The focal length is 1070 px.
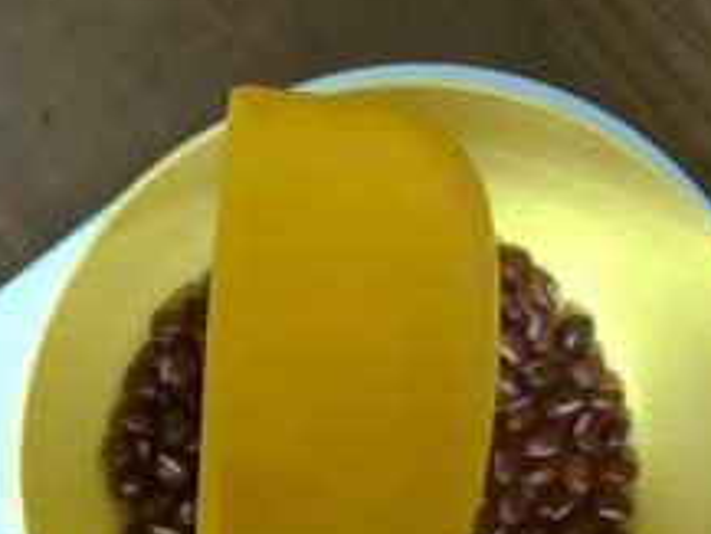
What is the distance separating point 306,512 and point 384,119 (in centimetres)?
4.3

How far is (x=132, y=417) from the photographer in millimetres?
187

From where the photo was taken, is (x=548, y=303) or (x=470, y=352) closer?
(x=470, y=352)

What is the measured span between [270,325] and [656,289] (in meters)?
0.099

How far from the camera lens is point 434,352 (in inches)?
4.13

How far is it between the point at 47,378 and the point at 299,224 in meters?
0.078

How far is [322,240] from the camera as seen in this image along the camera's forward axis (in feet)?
0.344

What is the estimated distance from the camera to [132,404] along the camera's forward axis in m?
0.189

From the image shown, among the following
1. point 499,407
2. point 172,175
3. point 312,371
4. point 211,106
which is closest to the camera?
point 312,371

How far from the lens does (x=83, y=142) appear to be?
0.255 meters

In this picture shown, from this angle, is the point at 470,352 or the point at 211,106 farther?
the point at 211,106

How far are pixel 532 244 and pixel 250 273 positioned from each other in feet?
0.350

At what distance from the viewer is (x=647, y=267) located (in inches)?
7.13

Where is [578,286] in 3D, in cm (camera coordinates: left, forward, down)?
(-4.0, 20.0, 0.4)

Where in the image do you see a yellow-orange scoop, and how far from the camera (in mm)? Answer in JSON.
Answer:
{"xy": [339, 355], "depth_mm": 102}

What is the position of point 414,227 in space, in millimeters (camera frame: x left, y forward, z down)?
(-5, 108, -4)

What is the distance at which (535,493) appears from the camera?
19.8cm

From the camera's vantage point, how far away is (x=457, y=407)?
10.5cm
